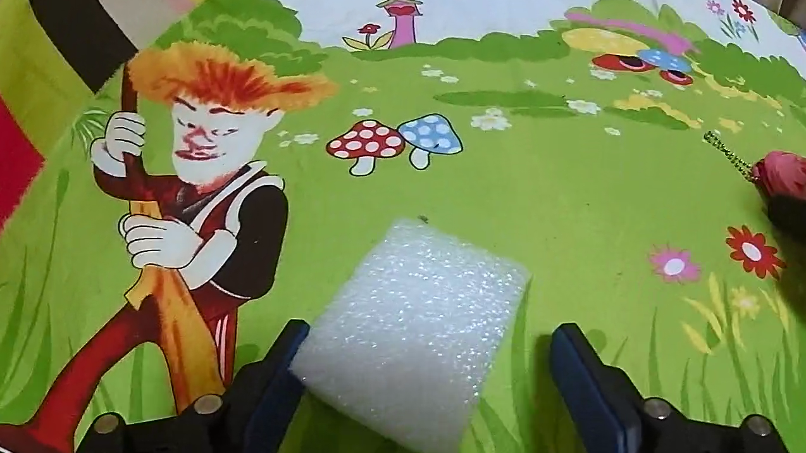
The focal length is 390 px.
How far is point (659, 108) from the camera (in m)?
0.220
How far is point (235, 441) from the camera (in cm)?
6.4
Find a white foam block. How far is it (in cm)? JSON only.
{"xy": [400, 350], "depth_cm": 10.7}
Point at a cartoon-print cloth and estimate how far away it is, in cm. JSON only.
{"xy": [520, 90], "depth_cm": 22.1}
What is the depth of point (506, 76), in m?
0.233
